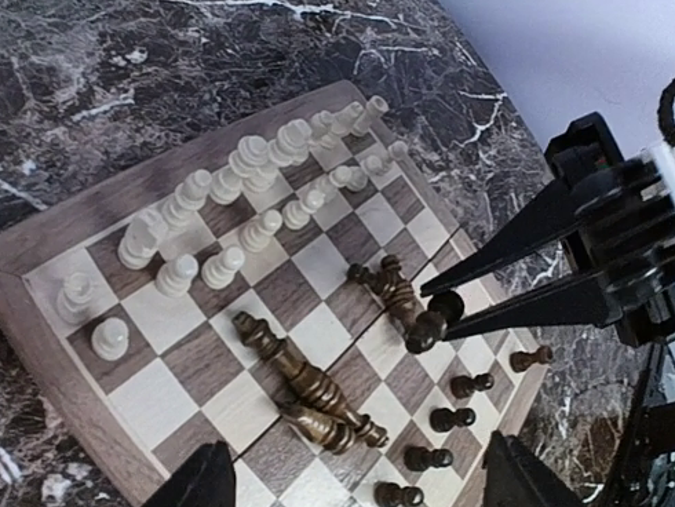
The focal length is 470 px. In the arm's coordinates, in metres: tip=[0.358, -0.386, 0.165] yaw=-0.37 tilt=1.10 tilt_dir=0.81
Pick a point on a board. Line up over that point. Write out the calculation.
Board: at (188, 387)
Going straight down, the gripper lands at: (188, 461)
Error right in the image ≈ -0.003 m
Error up in the image ≈ 0.033 m
Image right, in the arm's axes = (cos(yaw), sin(yaw)) = (cos(-0.37), sin(-0.37)) = (0.932, -0.362)
Image up, in the arm's axes = (-sin(yaw), cos(yaw)) = (0.362, 0.932)
Move = error right · image right + error up · image up = -0.003 · (0.932, -0.362) + 0.033 · (0.362, 0.932) = (0.009, 0.032) m
New position = tip + move = (0.358, -0.386) + (0.009, 0.032) = (0.367, -0.354) m
Length of the move = √(0.009² + 0.032²) = 0.033 m
Lined up before the move (within 0.02 m)? 0.033 ≥ 0.02, so no
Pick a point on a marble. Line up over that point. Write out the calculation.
Marble: at (90, 40)
Going straight down, the gripper lands at: (188, 461)
Error right in the image ≈ -0.105 m
Error up in the image ≈ 0.232 m
Image right, in the arm's axes = (cos(yaw), sin(yaw)) = (cos(-0.37), sin(-0.37)) = (0.932, -0.362)
Image up, in the arm's axes = (-sin(yaw), cos(yaw)) = (0.362, 0.932)
Move = error right · image right + error up · image up = -0.105 · (0.932, -0.362) + 0.232 · (0.362, 0.932) = (-0.014, 0.254) m
New position = tip + move = (0.358, -0.386) + (-0.014, 0.254) = (0.344, -0.132) m
Length of the move = √((-0.014)² + 0.254²) = 0.254 m
Lined up before the move (within 0.02 m)? 0.254 ≥ 0.02, so no
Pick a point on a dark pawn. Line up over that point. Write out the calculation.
Dark pawn: at (390, 495)
Going straight down, the gripper lands at: (188, 461)
Error right in the image ≈ 0.105 m
Error up in the image ≈ -0.014 m
Image right, in the arm's axes = (cos(yaw), sin(yaw)) = (cos(-0.37), sin(-0.37)) = (0.932, -0.362)
Image up, in the arm's axes = (-sin(yaw), cos(yaw)) = (0.362, 0.932)
Move = error right · image right + error up · image up = 0.105 · (0.932, -0.362) + (-0.014) · (0.362, 0.932) = (0.093, -0.051) m
New position = tip + move = (0.358, -0.386) + (0.093, -0.051) = (0.451, -0.437) m
Length of the move = √(0.093² + (-0.051)²) = 0.106 m
Lined up before the move (within 0.02 m)? 0.106 ≥ 0.02, so no
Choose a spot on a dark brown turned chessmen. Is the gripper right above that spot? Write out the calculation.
Dark brown turned chessmen: at (521, 360)
Going straight down, the gripper lands at: (188, 461)
Error right in the image ≈ 0.235 m
Error up in the image ≈ 0.074 m
Image right, in the arm's axes = (cos(yaw), sin(yaw)) = (cos(-0.37), sin(-0.37)) = (0.932, -0.362)
Image up, in the arm's axes = (-sin(yaw), cos(yaw)) = (0.362, 0.932)
Move = error right · image right + error up · image up = 0.235 · (0.932, -0.362) + 0.074 · (0.362, 0.932) = (0.246, -0.016) m
New position = tip + move = (0.358, -0.386) + (0.246, -0.016) = (0.604, -0.402) m
Length of the move = √(0.246² + (-0.016)²) = 0.247 m
Lined up (within 0.02 m)? 0.247 ≥ 0.02, so no
